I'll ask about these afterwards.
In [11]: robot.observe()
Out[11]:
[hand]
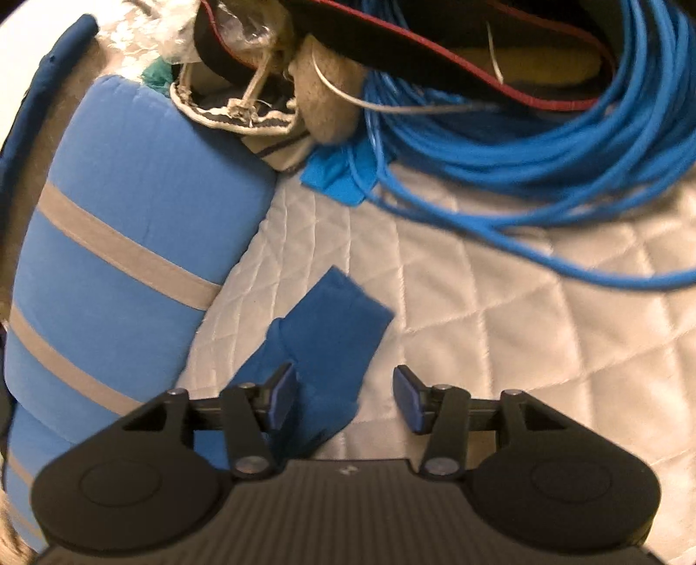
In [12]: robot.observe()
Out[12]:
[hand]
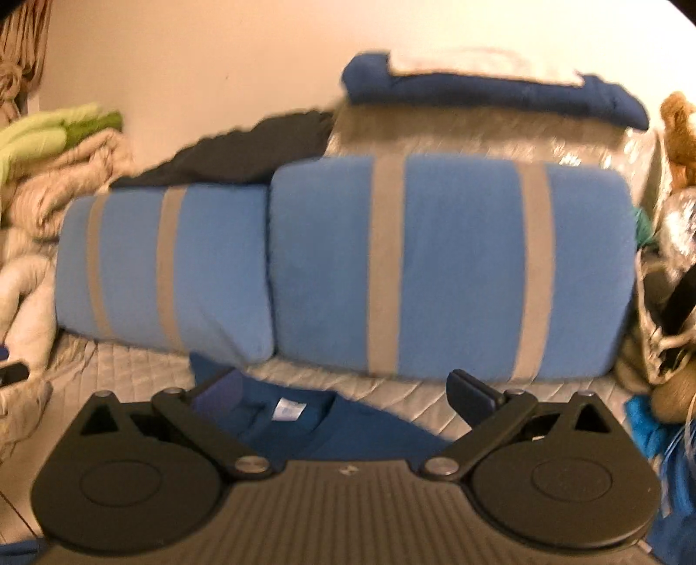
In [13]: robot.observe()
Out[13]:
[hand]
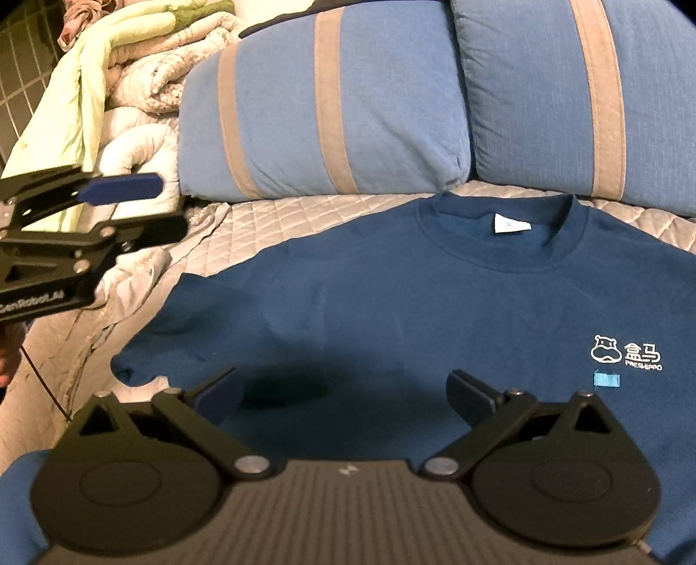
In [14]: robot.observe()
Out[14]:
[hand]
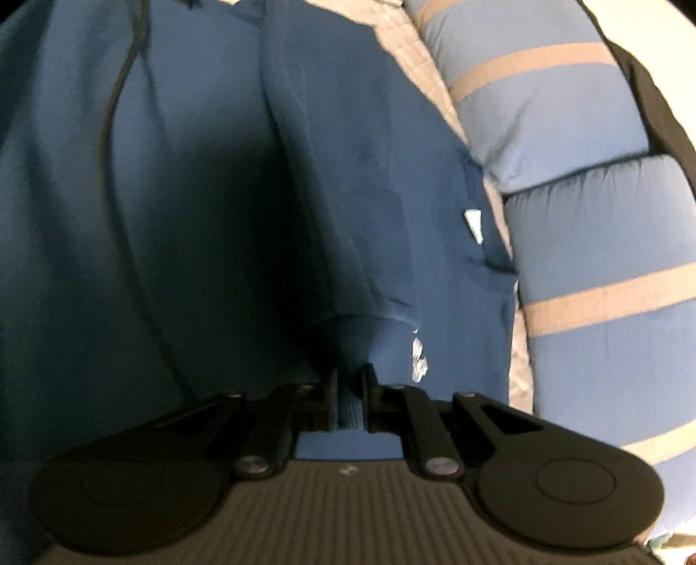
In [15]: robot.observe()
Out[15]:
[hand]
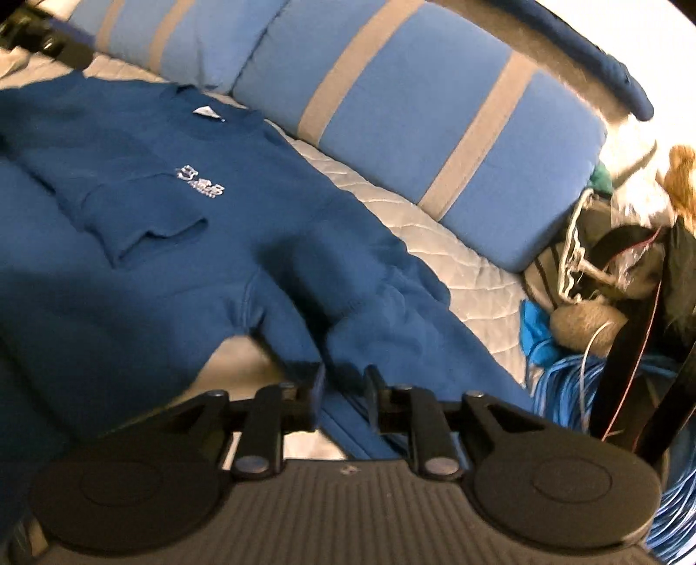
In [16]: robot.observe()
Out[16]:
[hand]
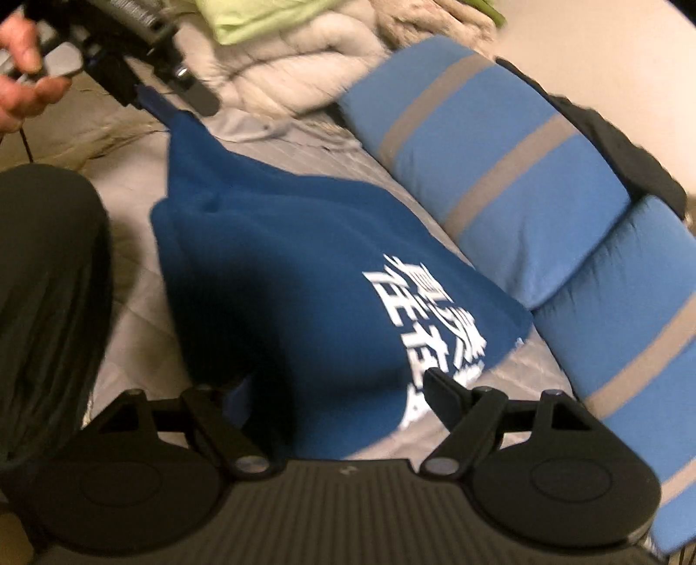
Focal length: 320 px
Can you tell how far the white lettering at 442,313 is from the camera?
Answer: 24.1 cm.
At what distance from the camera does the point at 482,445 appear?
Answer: 6.3 cm.
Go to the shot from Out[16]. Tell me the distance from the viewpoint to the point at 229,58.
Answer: 43.7 cm.
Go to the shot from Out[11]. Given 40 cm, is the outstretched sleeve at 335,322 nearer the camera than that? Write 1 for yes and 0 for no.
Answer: 1
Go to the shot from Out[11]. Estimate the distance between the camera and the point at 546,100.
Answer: 13.1 cm.
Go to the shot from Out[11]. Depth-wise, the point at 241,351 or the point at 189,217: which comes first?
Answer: The point at 241,351.
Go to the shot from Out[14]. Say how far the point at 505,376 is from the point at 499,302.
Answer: 8.5 cm.
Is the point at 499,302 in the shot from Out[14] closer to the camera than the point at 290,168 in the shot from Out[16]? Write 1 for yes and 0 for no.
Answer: 1
